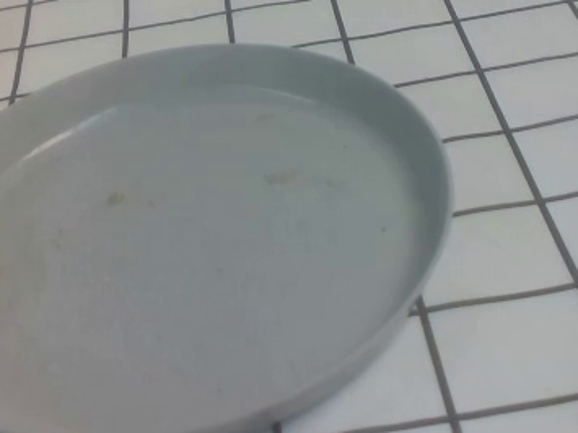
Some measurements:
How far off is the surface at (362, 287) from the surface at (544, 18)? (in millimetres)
~167 millimetres
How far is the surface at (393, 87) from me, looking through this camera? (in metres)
~0.364 metres
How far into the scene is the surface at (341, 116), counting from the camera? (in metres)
~0.375 metres
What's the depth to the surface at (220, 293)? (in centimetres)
~32.0 centimetres
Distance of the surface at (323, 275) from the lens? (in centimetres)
~31.9 centimetres
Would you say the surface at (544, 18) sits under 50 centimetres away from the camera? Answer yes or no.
yes
